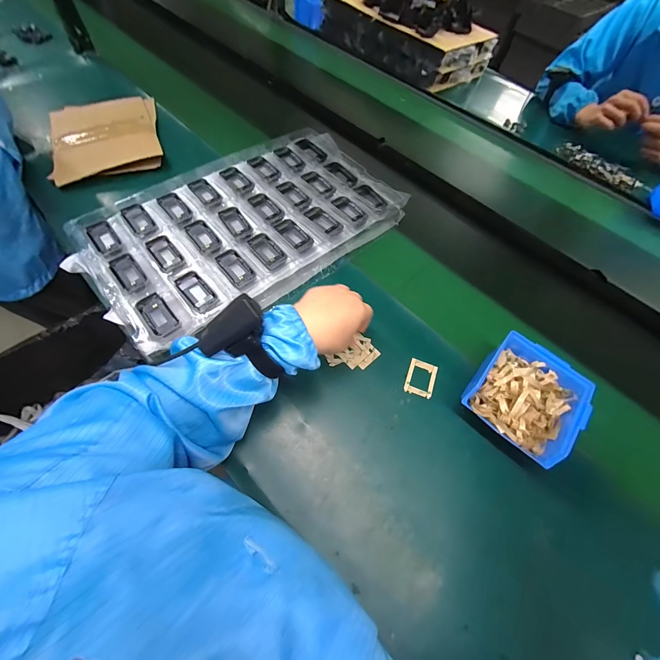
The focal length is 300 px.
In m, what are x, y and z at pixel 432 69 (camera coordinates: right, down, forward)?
(0.286, -0.729, 0.826)

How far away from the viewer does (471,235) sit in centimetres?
77.3

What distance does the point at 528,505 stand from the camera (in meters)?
0.378

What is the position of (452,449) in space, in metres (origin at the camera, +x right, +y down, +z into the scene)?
(0.164, 0.160, 0.397)

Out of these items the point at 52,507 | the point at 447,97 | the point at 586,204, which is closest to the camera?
the point at 52,507

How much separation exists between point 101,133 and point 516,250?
97.4cm

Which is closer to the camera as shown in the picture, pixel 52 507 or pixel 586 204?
pixel 52 507

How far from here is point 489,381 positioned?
39.0 cm

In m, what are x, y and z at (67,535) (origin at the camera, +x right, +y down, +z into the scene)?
(-0.144, 0.113, 0.162)

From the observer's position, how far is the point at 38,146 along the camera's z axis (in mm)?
595

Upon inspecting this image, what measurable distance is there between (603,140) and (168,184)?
1.222 metres

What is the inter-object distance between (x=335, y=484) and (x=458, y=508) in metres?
0.158

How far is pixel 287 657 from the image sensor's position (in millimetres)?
189

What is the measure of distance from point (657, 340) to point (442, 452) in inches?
16.77

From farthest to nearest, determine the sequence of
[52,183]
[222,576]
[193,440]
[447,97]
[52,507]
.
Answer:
1. [447,97]
2. [52,183]
3. [193,440]
4. [222,576]
5. [52,507]

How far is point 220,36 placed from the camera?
4.102 feet

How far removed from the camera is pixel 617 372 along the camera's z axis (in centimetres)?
54.4

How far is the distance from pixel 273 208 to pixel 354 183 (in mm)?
172

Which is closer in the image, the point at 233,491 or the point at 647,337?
the point at 233,491

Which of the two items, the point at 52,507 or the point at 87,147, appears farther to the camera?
the point at 87,147

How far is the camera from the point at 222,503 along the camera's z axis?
25.1cm

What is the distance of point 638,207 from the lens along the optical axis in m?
0.697

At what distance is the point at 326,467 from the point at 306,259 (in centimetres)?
31.6
